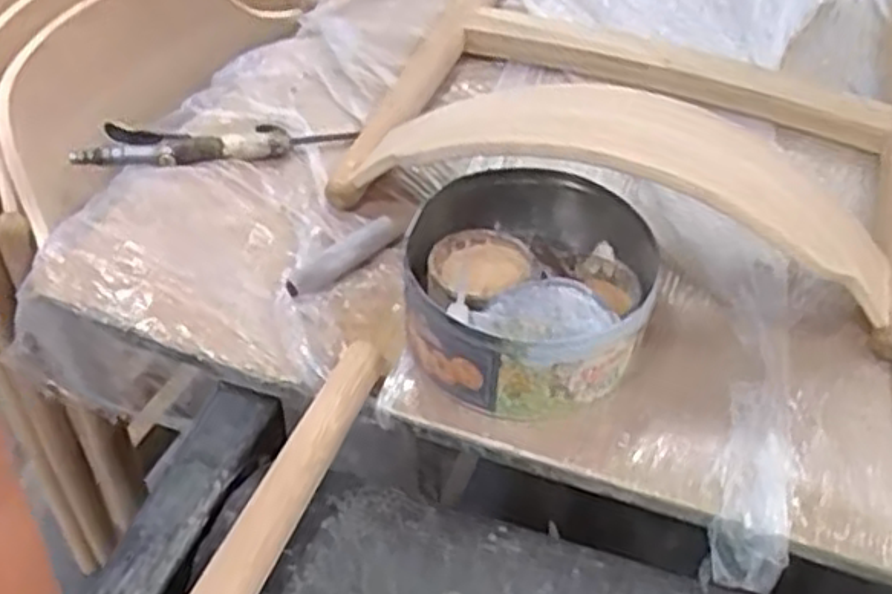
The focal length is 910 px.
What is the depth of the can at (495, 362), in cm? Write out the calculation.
Edges: (403, 292), (656, 292)
Physical size: about 19.8 cm
Apparent size = 656 - 403 = 253 px
Distance = focal length * physical size / apparent size = 910 * 19.8 / 253 = 71.2 cm
